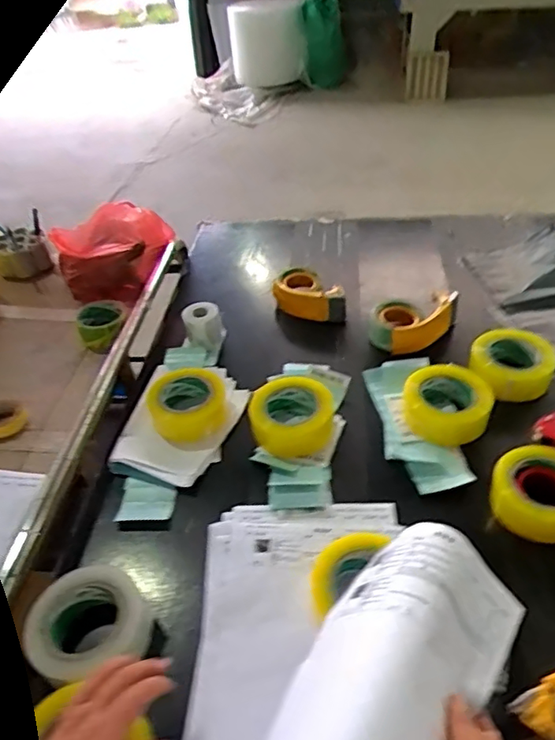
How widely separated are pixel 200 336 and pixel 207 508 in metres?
0.352

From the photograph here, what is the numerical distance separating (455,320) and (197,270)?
20.99 inches

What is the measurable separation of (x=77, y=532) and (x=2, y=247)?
617 millimetres

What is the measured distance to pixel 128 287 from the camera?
1130mm

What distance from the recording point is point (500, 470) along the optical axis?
0.769 meters

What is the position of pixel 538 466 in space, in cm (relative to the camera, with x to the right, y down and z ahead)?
(35.7, 13.2, 77.2)

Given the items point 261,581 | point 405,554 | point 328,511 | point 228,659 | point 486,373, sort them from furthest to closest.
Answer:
point 486,373, point 328,511, point 261,581, point 228,659, point 405,554

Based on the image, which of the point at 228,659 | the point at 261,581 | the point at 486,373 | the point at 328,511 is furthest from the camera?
the point at 486,373

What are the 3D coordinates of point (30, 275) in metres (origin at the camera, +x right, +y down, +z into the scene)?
(-0.496, -0.189, 1.133)

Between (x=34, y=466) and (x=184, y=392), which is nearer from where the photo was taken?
(x=34, y=466)

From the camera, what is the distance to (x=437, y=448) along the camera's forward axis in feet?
2.764

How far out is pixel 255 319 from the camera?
1.144 meters

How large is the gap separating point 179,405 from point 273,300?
334mm

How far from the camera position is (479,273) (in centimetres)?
122.9

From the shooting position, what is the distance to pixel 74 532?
0.791 m

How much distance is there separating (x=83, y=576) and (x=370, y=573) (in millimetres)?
333

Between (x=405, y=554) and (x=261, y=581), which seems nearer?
(x=405, y=554)

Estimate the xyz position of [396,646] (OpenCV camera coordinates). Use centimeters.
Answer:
(10.2, 23.7, 48.4)

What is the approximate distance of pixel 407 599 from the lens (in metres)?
0.517

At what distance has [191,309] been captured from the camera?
40.59 inches

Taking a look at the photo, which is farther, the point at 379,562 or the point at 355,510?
the point at 355,510

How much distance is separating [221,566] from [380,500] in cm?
24.1

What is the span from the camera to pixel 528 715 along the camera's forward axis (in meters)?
0.528
